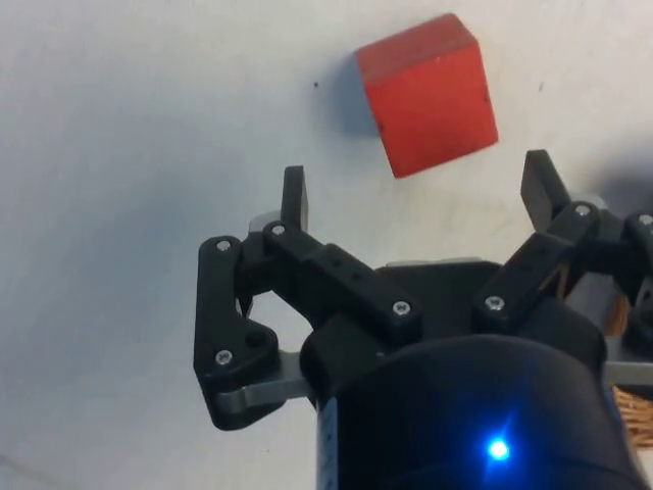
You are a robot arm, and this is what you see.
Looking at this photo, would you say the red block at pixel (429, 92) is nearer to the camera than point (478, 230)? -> yes
